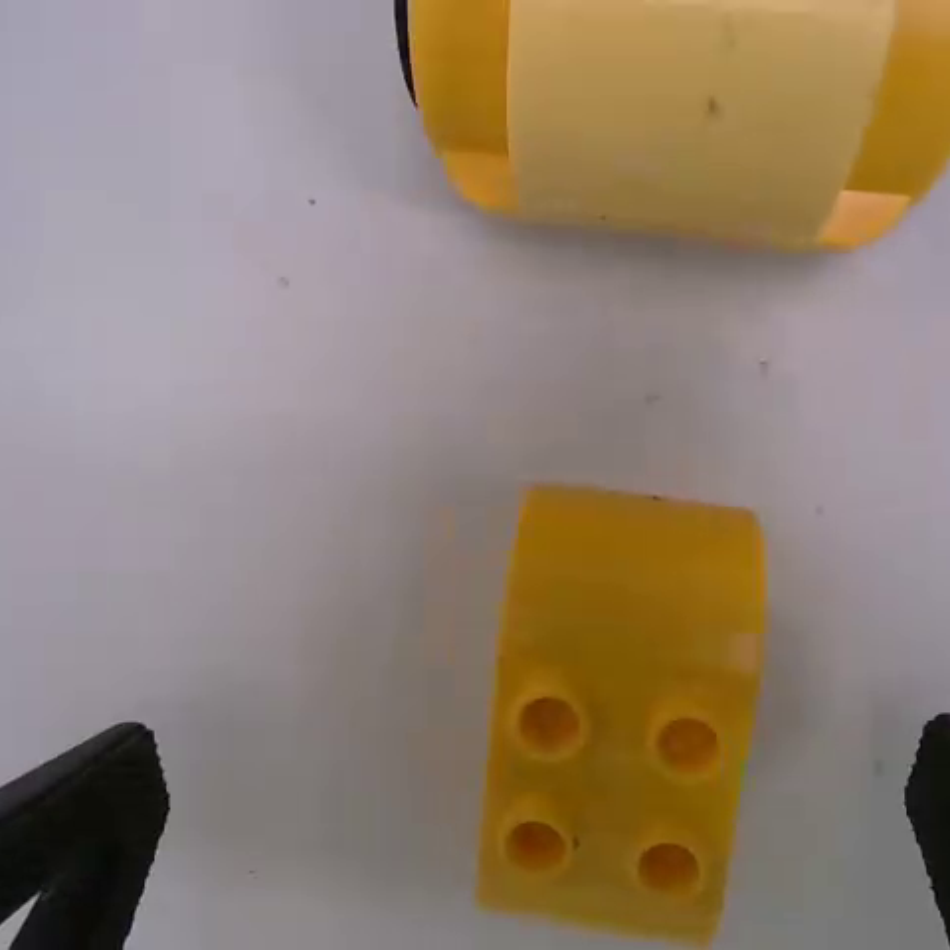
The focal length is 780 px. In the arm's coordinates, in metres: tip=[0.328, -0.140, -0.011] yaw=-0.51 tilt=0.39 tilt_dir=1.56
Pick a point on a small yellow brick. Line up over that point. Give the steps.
Small yellow brick: pixel (622, 656)
Going straight down, the gripper lands at: (539, 762)
Offset right in the image ≈ 0.010 m
Offset up in the image ≈ 0.015 m
Image right, in the arm's axes = (cos(yaw), sin(yaw)) = (cos(-0.51), sin(-0.51)) = (0.873, -0.488)
Image up, in the arm's axes = (-sin(yaw), cos(yaw)) = (0.488, 0.873)
Move = offset right · image right + offset up · image up = 0.010 · (0.873, -0.488) + 0.015 · (0.488, 0.873) = (0.016, 0.008) m
Target = tip + move = (0.328, -0.140) + (0.016, 0.008) = (0.344, -0.132) m
Distance to move = √(0.016² + 0.008²) = 0.018 m
Already lined up (within 0.02 m)? 0.018 < 0.02, so yes
